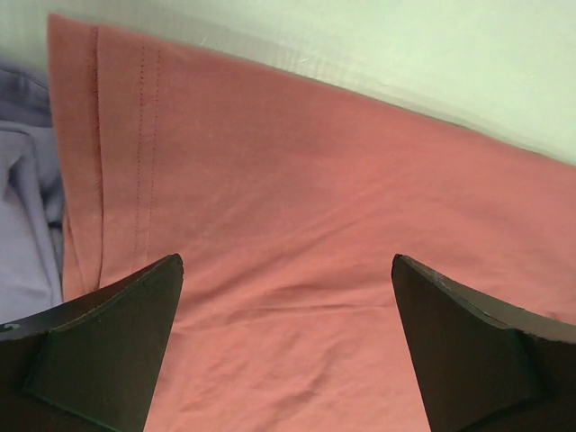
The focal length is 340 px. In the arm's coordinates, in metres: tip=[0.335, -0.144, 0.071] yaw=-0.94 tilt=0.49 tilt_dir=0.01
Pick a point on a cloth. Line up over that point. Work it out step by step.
Cloth: pixel (286, 184)
Where the gripper would land: (248, 211)
Gap right in the image ~ 0.023 m
Gap up in the image ~ 0.014 m
Image right, in the arm's axes = (cos(yaw), sin(yaw)) = (cos(-0.94), sin(-0.94)) = (0.590, -0.808)
Image up, in the arm's axes = (-sin(yaw), cos(yaw)) = (0.808, 0.590)
Move = gap right * image right + gap up * image up = 0.023 * (0.590, -0.808) + 0.014 * (0.808, 0.590) = (0.025, -0.010) m
New position = tip + move = (0.335, -0.144) + (0.025, -0.010) = (0.360, -0.154) m
Distance to move = sqrt(0.025**2 + (-0.010)**2) = 0.027 m
Lined up before the move (within 0.02 m)? 0.027 >= 0.02, so no
